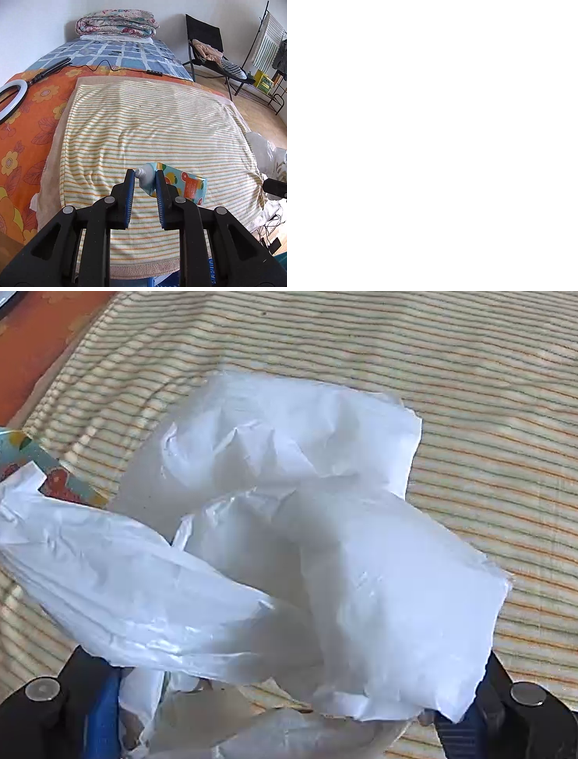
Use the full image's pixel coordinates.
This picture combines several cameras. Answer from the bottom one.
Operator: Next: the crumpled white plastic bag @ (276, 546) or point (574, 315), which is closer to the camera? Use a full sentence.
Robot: Comparing the crumpled white plastic bag @ (276, 546) with point (574, 315), the nearer to the camera is the crumpled white plastic bag @ (276, 546).
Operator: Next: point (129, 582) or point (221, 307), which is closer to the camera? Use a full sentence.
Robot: Comparing point (129, 582) with point (221, 307), the nearer to the camera is point (129, 582).
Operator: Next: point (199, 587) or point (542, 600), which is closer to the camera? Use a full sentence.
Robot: Comparing point (199, 587) with point (542, 600), the nearer to the camera is point (199, 587).
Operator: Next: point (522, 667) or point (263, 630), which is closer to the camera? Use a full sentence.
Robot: Comparing point (522, 667) with point (263, 630), the nearer to the camera is point (263, 630).
